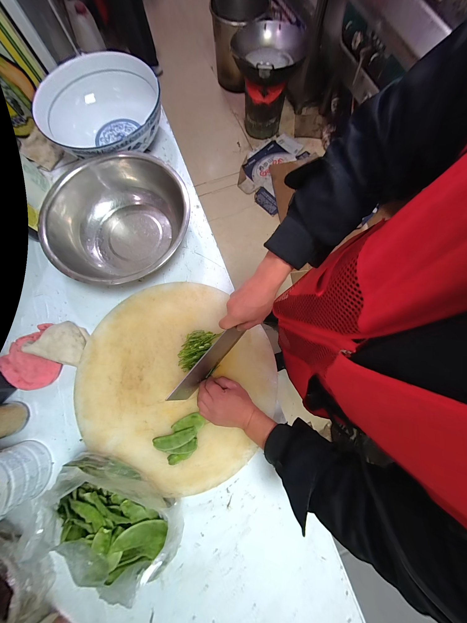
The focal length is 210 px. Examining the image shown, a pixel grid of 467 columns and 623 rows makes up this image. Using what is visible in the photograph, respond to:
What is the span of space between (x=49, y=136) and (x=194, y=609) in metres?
1.191

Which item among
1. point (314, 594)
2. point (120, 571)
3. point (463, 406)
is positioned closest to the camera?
point (463, 406)

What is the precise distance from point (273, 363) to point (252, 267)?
1.149 metres

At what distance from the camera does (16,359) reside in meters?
0.495

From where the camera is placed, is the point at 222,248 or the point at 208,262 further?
the point at 222,248

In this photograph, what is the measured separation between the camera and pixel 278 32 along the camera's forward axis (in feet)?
4.820

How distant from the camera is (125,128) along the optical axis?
730 millimetres

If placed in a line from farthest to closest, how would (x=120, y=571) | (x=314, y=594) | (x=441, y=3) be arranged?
1. (x=441, y=3)
2. (x=314, y=594)
3. (x=120, y=571)

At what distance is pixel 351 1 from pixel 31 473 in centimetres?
237.0

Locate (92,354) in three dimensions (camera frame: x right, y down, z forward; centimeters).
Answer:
(-34.3, 10.5, 50.6)

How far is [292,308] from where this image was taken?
0.465m

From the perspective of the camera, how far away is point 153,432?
0.461 m

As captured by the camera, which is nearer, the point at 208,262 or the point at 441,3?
the point at 208,262

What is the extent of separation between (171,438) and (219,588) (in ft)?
1.077

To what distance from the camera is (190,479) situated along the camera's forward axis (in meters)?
0.439

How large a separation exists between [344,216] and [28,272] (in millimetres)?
832

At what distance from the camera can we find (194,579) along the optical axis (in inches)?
17.52

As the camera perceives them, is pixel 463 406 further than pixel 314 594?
No

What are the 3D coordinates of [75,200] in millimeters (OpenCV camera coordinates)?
(-433, -304, 573)

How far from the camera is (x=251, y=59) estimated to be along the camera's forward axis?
54.77 inches

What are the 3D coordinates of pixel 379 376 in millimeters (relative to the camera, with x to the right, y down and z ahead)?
(134, 60, 191)

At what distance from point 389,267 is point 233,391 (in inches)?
13.22

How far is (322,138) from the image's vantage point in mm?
1833
